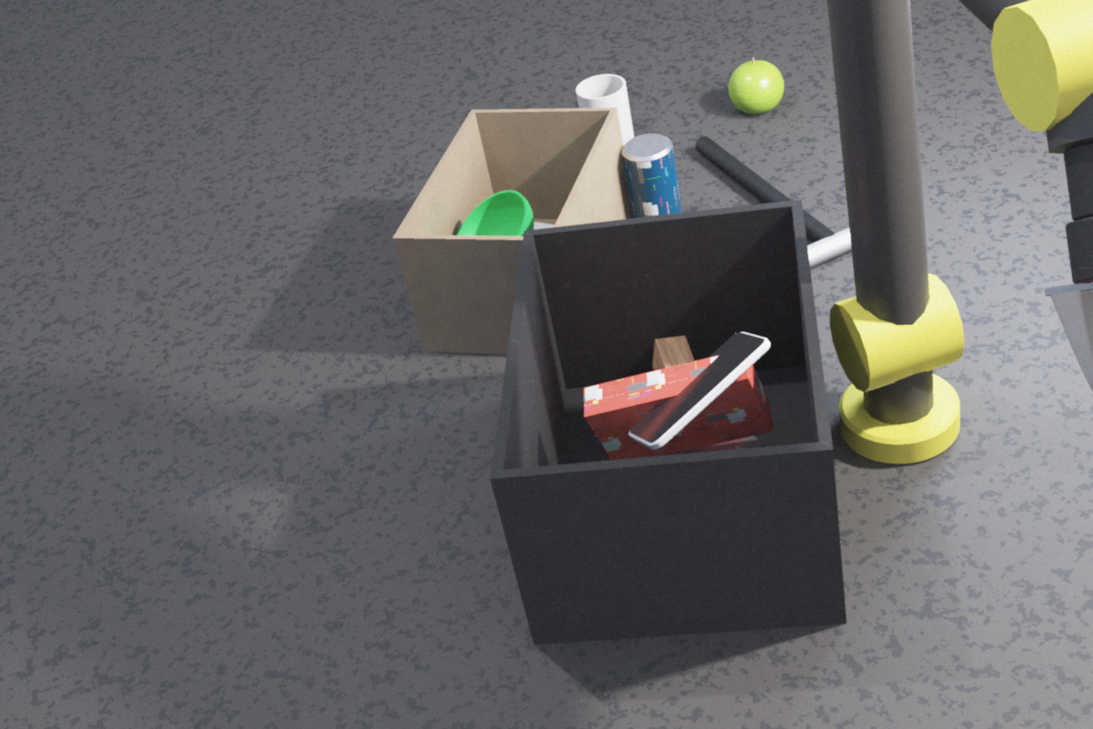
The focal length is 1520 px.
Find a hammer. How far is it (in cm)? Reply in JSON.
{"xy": [768, 193], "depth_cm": 199.9}
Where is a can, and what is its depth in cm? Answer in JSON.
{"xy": [651, 176], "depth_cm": 194.6}
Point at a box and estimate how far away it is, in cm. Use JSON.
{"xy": [657, 387], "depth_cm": 149.4}
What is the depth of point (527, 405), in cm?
151.0
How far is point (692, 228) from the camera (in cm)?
163.2
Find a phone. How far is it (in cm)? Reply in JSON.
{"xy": [699, 390], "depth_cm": 145.1}
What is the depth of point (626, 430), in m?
1.523
